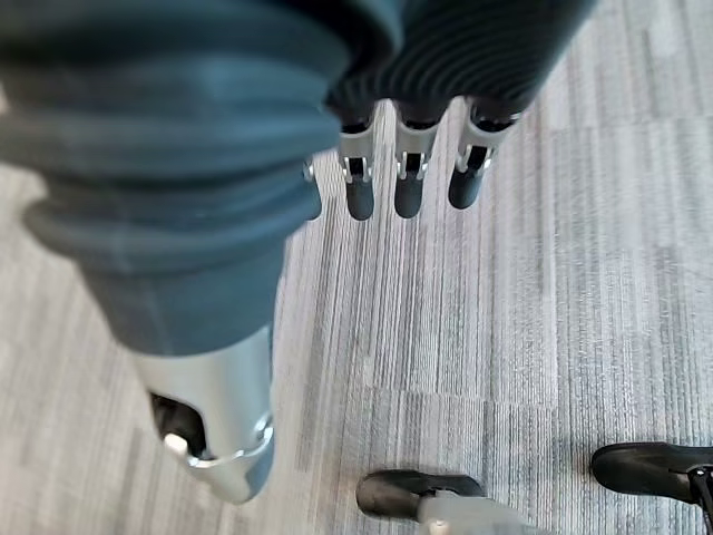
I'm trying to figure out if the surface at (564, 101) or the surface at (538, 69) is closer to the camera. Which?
The surface at (538, 69)
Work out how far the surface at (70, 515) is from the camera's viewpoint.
756 millimeters
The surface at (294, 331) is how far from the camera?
673 millimeters
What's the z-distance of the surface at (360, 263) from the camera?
658 millimeters
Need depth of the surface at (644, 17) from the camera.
587 millimeters
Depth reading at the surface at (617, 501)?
487 millimeters
